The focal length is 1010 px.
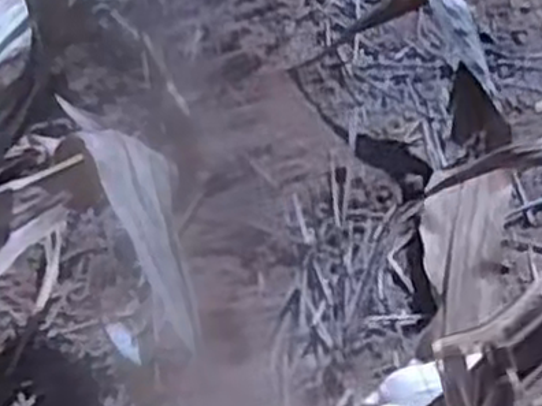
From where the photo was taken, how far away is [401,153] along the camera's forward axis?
1.05 m

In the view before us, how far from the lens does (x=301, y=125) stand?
104.3 centimetres

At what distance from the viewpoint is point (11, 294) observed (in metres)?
0.89

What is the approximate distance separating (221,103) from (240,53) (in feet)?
0.21

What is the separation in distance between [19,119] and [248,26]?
485mm

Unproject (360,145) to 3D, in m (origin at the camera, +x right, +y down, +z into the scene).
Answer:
(0.092, -0.059, 1.032)

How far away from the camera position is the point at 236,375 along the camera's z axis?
0.87 meters

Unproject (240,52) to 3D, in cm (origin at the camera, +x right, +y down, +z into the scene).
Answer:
(-3.3, -16.3, 109.9)

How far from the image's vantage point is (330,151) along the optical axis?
1.03 m

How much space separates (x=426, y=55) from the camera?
1180 millimetres

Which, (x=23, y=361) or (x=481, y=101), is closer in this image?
(x=23, y=361)

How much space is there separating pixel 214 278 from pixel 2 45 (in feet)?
0.91

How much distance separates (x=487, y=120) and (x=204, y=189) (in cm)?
28.5

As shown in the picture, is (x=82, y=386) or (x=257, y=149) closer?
(x=82, y=386)

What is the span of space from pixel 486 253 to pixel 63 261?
38.5 cm

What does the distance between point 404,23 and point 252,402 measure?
536 millimetres

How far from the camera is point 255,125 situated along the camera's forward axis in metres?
1.04

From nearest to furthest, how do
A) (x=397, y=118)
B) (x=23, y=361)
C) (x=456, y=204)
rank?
(x=23, y=361)
(x=456, y=204)
(x=397, y=118)

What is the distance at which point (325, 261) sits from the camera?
3.022ft

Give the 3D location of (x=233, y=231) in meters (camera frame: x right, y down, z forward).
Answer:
(-0.035, 0.027, 0.963)

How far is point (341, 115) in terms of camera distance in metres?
1.07

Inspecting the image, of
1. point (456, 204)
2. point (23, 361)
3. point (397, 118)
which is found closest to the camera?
point (23, 361)

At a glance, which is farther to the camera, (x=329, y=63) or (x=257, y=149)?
(x=329, y=63)
